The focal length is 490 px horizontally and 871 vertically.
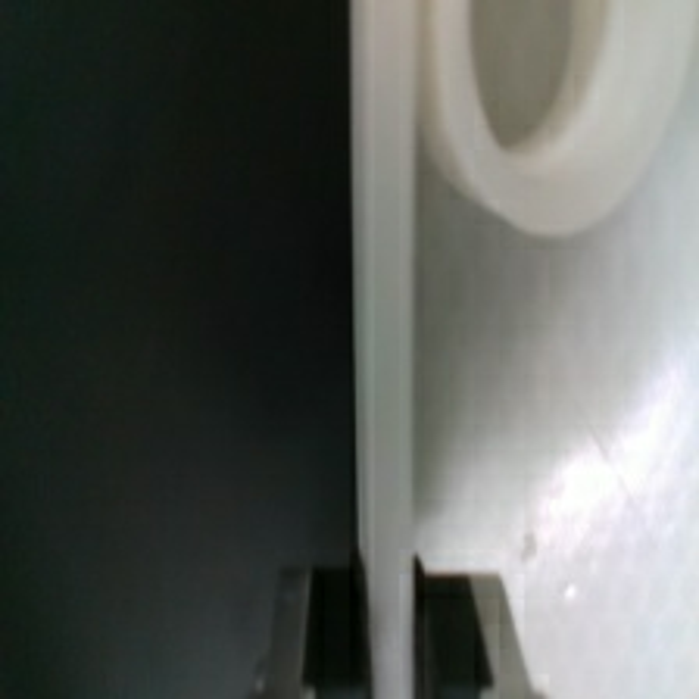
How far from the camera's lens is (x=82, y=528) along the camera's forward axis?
0.113 meters

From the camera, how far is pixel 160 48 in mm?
99

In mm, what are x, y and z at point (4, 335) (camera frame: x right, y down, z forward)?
(-75, -1, 106)

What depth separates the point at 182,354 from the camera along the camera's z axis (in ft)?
0.354

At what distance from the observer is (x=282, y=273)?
0.349ft

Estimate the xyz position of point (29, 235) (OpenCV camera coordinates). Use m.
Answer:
(-0.068, -0.013, 0.103)

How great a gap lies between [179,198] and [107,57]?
20 millimetres

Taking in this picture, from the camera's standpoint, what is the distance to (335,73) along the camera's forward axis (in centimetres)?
10.1

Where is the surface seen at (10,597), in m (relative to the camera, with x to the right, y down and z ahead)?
(-0.080, 0.033, 0.115)

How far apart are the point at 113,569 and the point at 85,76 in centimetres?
6.2

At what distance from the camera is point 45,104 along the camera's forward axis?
3.91 inches

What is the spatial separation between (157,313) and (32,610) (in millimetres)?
51

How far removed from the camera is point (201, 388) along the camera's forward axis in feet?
0.358

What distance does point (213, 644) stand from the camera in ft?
0.388

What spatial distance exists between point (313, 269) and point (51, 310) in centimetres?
5.6

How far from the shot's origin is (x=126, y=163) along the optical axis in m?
0.102

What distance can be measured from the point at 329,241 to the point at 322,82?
0.018 metres

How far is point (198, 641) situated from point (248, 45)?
0.078 meters
